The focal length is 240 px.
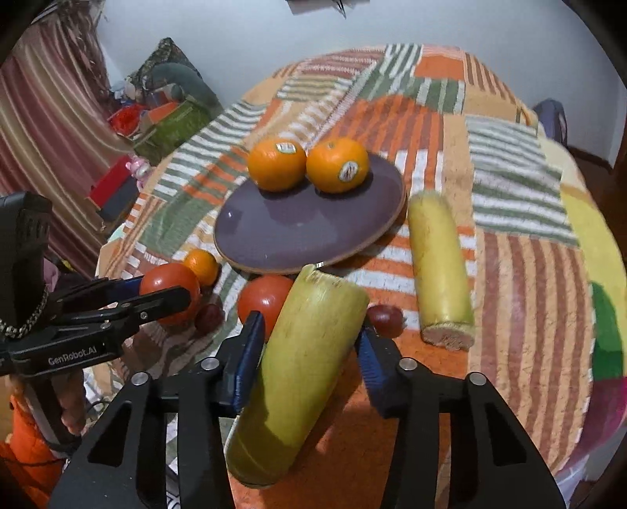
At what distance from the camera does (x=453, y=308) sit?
115 millimetres

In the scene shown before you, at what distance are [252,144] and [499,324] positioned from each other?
403mm

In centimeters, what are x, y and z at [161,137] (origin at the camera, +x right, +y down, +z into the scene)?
(-89.0, -74.8, 115.2)

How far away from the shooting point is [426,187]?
205 millimetres

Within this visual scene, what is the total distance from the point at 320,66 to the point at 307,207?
466 mm

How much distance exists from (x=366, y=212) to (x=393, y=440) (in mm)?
173

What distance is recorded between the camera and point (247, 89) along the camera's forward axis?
4.089ft

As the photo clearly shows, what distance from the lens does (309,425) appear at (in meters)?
0.083

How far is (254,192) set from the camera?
0.899 feet

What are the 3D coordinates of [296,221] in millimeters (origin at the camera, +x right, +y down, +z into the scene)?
(-10, -36, 230)

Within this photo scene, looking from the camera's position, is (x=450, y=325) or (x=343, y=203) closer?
(x=450, y=325)

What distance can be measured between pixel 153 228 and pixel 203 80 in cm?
155.5

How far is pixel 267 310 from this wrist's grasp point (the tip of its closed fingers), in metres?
0.029

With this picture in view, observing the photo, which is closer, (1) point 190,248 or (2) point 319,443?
(2) point 319,443

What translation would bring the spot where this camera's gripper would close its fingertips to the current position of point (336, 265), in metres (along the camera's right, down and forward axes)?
(0.021, -0.032, 0.055)

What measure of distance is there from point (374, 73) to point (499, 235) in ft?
1.427

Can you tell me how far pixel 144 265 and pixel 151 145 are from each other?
1.413 m

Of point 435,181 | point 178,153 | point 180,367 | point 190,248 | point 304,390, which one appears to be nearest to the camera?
point 304,390

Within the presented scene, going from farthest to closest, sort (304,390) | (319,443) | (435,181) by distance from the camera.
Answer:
(435,181) > (319,443) > (304,390)

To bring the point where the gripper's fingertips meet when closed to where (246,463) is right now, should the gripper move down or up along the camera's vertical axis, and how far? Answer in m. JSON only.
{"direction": "down", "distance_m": 0.054}

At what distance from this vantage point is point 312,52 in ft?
3.181

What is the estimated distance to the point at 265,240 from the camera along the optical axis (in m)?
0.225

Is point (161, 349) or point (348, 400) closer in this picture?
point (348, 400)

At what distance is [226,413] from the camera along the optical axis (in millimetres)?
60

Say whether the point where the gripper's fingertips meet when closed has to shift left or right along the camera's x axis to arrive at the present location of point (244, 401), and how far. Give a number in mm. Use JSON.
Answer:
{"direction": "left", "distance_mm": 21}

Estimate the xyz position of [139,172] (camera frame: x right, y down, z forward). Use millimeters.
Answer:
(-690, -359, 782)

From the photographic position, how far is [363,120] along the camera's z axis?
1.028ft
